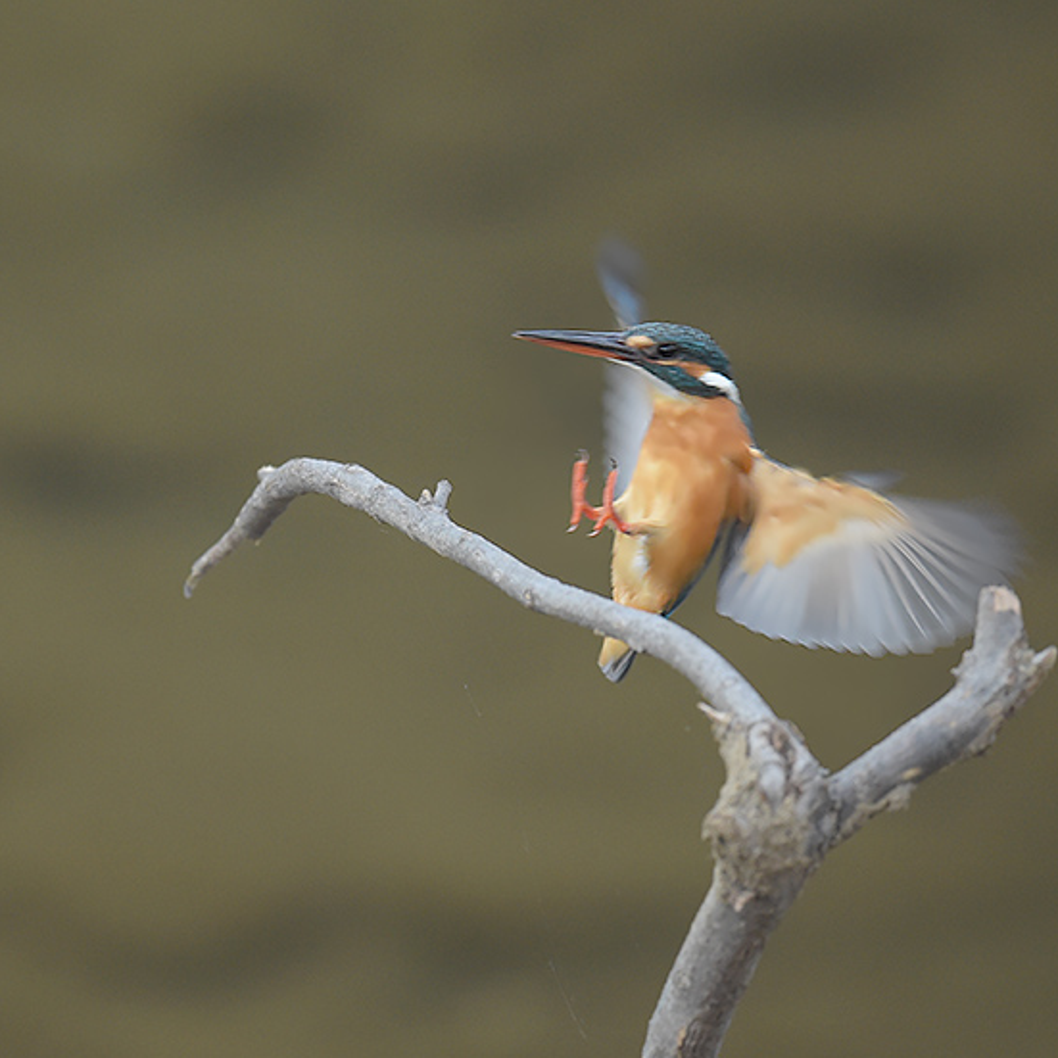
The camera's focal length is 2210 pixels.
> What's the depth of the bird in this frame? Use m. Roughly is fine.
0.62
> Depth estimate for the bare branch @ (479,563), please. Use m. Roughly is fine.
0.61
